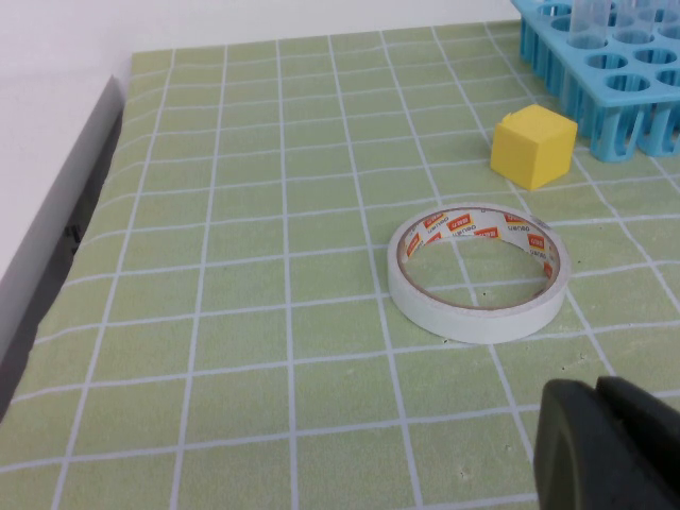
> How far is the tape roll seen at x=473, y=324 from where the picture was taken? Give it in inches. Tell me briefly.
Approximately 12.2 inches.
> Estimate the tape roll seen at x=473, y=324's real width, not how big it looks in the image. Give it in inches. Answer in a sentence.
That'd be about 3.6 inches.
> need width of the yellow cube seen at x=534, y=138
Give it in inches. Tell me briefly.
Close to 2.1 inches.
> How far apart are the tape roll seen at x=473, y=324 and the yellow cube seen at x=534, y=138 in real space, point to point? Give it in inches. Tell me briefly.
5.7 inches
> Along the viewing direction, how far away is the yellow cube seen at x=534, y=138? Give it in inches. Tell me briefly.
About 15.6 inches.
